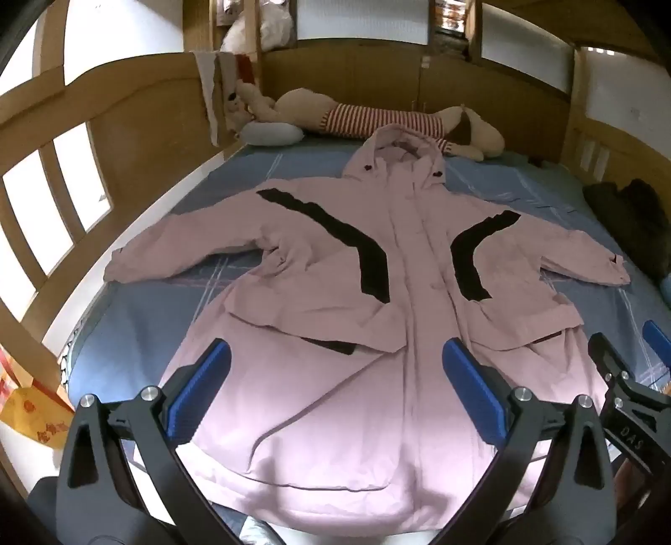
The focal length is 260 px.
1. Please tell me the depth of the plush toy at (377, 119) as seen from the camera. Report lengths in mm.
It's roughly 963 mm from the lens.
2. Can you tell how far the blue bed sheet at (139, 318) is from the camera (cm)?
The camera is 33.6 cm from the blue bed sheet at (139, 318).
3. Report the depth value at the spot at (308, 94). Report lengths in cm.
Approximately 95.7 cm.
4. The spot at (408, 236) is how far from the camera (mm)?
It's 461 mm away.
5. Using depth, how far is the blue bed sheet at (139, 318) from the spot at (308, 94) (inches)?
Around 42.3 in.
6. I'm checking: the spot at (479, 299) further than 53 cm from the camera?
no
